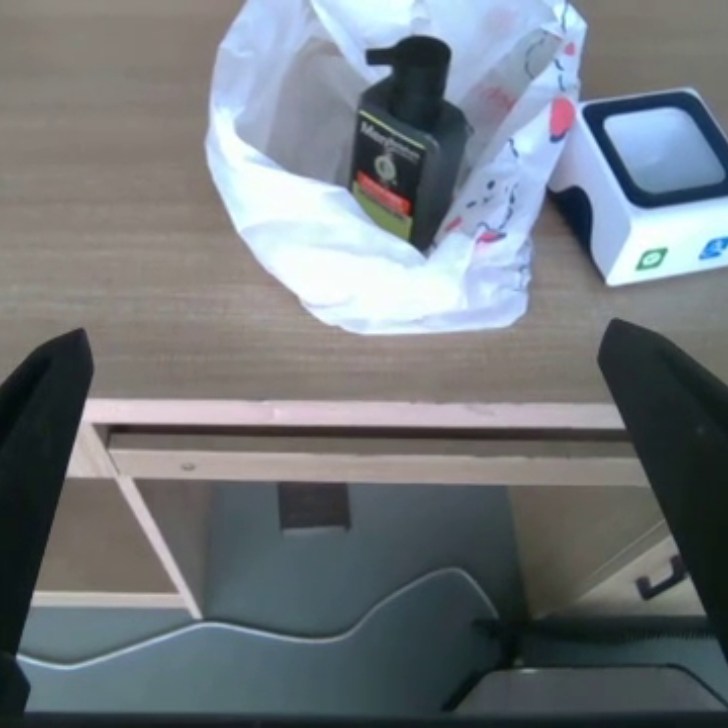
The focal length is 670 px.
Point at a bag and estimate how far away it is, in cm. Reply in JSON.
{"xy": [302, 263], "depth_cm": 38.2}
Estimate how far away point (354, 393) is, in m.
0.38
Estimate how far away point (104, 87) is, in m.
0.54
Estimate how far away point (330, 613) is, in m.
0.98
